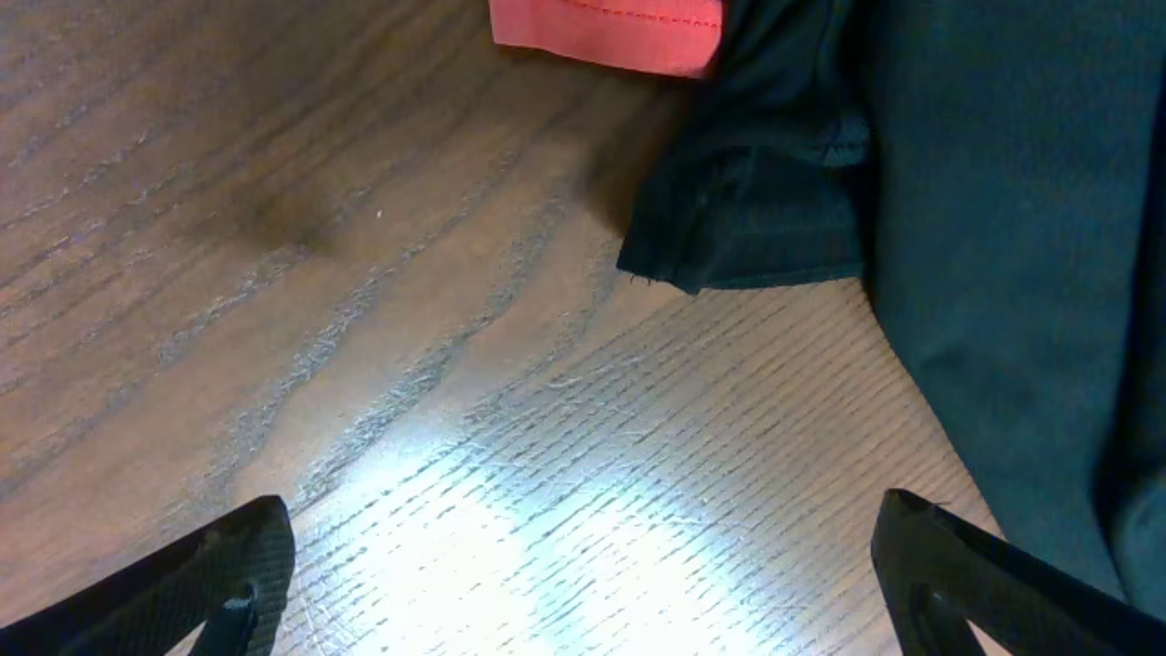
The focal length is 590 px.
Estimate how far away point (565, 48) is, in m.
0.143
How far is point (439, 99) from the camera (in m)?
0.148
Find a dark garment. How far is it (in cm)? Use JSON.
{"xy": [1013, 201], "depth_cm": 15.7}
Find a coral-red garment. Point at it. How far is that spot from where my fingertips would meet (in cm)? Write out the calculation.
Where the fingertips would meet: pixel (576, 542), depth ≈ 9.5 cm
Coral-red garment: pixel (642, 35), depth ≈ 14.1 cm
Ahead = object depth - fingertip depth = 14.1 - 9.5 = 4.6 cm
Right of the fingertips ≈ 1.6 cm
Down from the fingertips ≈ -10.4 cm
Distance = √(ahead² + right² + down²) = √(4.6² + 1.6² + (-10.4)²) = 11.5 cm
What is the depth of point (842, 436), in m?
0.190
